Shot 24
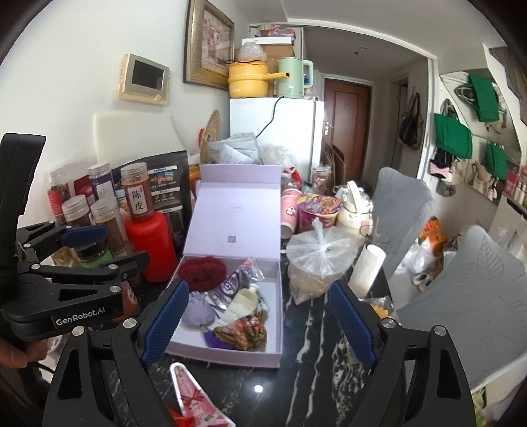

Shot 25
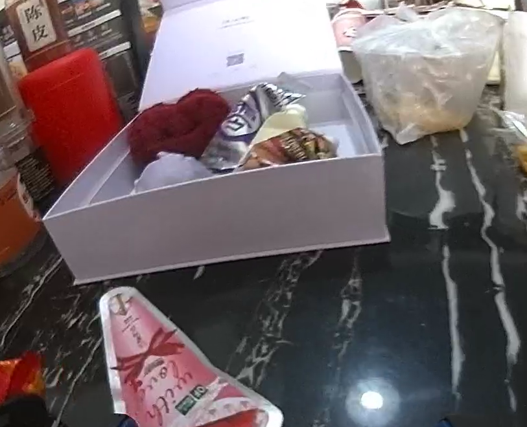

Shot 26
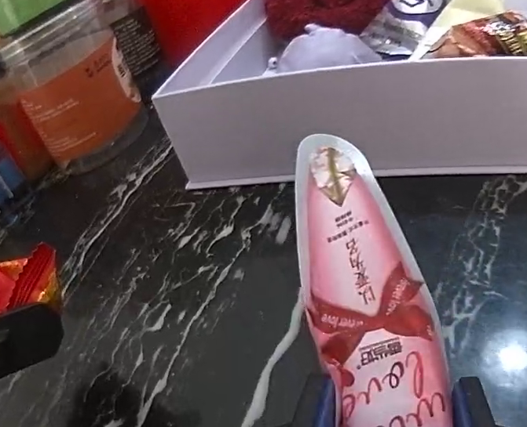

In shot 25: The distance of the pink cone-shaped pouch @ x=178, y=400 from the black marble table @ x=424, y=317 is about twelve centimetres.
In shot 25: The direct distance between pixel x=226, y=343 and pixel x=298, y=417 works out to six centimetres.
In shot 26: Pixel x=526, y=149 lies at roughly nineteen centimetres from the camera.
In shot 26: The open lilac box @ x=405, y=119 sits twenty centimetres from the camera.
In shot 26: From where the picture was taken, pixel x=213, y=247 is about twenty-three centimetres away.
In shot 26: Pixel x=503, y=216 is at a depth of eighteen centimetres.
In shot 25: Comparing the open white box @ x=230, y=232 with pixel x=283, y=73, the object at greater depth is pixel x=283, y=73.
